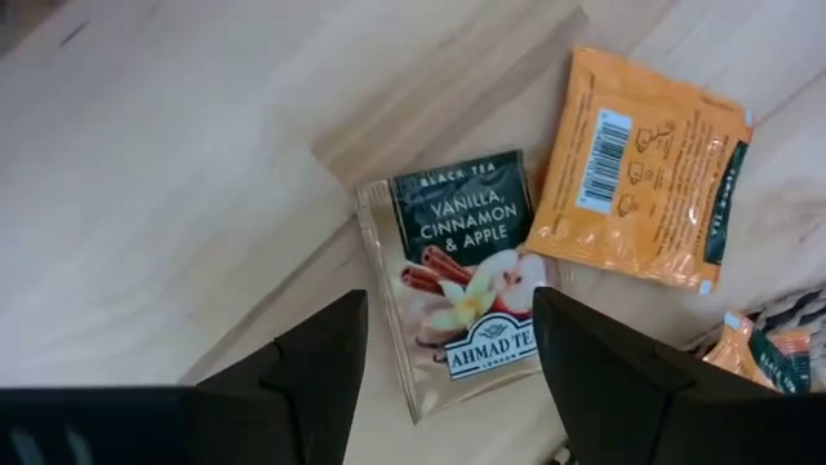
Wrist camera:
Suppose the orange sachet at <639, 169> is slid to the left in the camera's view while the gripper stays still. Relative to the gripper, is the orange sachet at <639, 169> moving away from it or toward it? toward it
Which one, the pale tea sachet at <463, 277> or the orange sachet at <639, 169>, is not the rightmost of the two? the pale tea sachet
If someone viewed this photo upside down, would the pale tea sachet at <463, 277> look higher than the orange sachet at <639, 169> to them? yes
